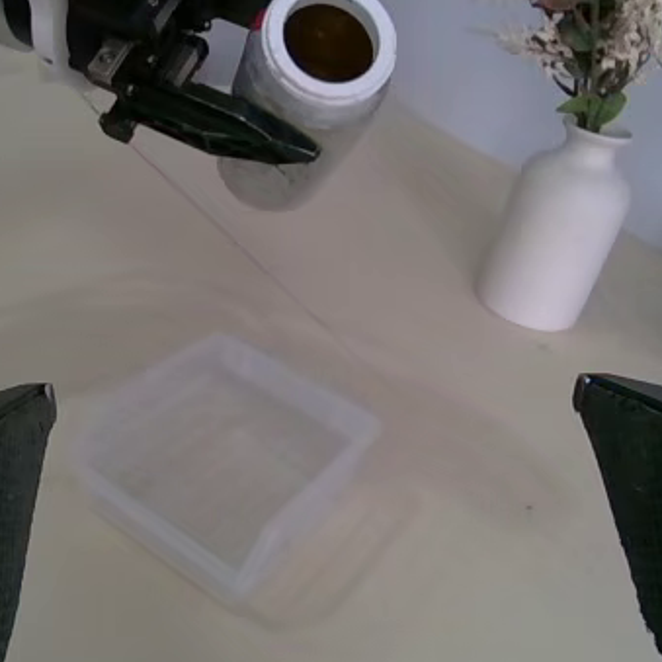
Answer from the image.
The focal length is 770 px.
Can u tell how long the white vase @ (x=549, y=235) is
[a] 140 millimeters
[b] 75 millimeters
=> a
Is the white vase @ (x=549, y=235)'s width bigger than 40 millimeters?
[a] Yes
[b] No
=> a
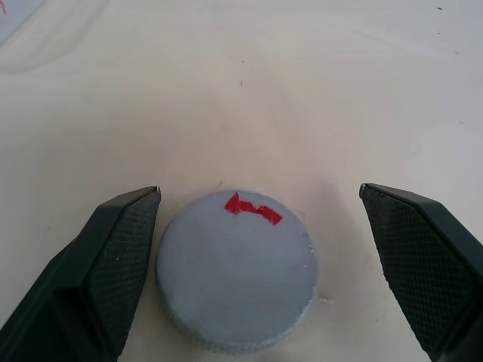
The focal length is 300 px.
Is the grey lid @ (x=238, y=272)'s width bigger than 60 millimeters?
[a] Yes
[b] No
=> b
